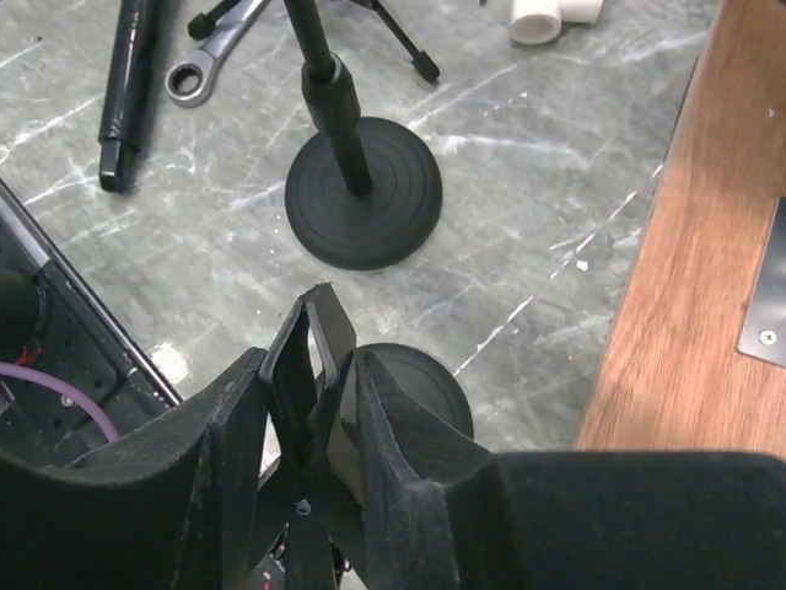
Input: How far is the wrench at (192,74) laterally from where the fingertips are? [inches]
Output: My estimate is 4.1in left.
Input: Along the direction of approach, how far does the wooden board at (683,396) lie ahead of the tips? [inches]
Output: The wooden board at (683,396) is 2.8in ahead.
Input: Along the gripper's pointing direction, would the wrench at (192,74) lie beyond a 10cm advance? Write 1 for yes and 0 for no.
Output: 1
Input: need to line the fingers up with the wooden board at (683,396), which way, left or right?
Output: Confirmed: right.
